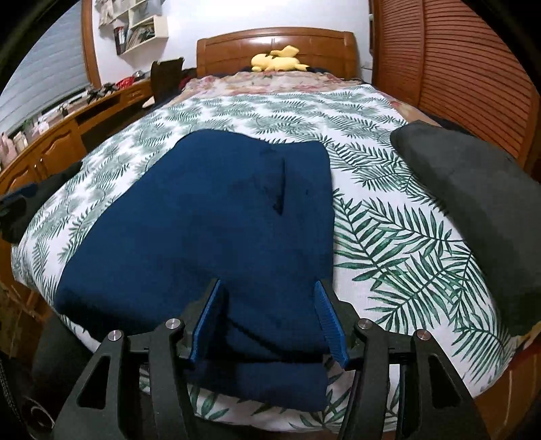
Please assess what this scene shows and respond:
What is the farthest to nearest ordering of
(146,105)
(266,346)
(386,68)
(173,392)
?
(146,105)
(386,68)
(266,346)
(173,392)

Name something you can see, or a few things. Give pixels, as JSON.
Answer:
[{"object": "bed", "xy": [388, 237]}, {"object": "blue garment", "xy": [202, 216]}]

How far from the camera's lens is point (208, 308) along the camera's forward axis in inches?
3.22

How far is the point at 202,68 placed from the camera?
55.28 inches

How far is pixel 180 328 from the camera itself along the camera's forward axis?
0.222 feet

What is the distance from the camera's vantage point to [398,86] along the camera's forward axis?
0.772m

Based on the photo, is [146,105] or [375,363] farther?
[146,105]

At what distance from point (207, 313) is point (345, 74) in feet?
6.748

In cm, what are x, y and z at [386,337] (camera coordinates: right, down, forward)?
(4.4, 4.0, 6.2)

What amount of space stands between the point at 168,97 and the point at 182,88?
0.796 ft

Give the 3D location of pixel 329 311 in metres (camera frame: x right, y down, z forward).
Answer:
(0.026, 0.035, 0.084)

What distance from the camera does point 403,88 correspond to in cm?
72.9

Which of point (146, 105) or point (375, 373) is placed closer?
point (375, 373)

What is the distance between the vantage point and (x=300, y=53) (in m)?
1.297

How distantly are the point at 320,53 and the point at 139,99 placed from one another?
5.461 ft

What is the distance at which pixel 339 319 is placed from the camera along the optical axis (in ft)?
0.256

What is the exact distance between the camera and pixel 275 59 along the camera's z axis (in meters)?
1.260

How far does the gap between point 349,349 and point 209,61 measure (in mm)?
2118
